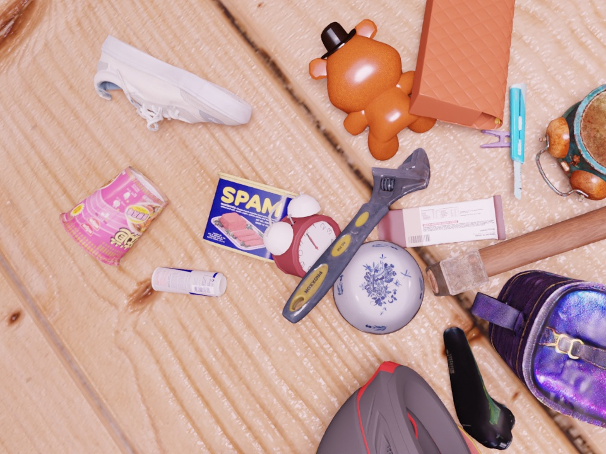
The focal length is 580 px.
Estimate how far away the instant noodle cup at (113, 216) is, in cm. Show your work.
Edge pixels: (81, 247), (149, 180)
Real size parallel to the image plane ≈ 12.6 cm
Apparent size = √((149 − 81)² + (247 − 180)²) = 95 px
Depth = focal length × real size ÷ apparent size = 580 × 12.6 ÷ 95 = 76.9 cm
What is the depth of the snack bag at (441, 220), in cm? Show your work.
Edge pixels: (377, 231), (503, 216)
Real size parallel to the image plane ≈ 16.0 cm
Apparent size = √((503 − 377)² + (231 − 216)²) = 127 px
Depth = focal length × real size ÷ apparent size = 580 × 16.0 ÷ 127 = 73.1 cm
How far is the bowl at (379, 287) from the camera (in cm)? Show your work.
Edge pixels: (378, 240), (378, 334)
Real size parallel to the image plane ≈ 11.7 cm
Apparent size = 334 − 240 = 94 px
Depth = focal length × real size ÷ apparent size = 580 × 11.7 ÷ 94 = 72.2 cm
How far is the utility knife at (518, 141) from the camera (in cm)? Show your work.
Edge pixels: (517, 83), (517, 199)
Real size parallel to the image plane ≈ 14.1 cm
Apparent size = 199 − 83 = 116 px
Depth = focal length × real size ÷ apparent size = 580 × 14.1 ÷ 116 = 70.5 cm
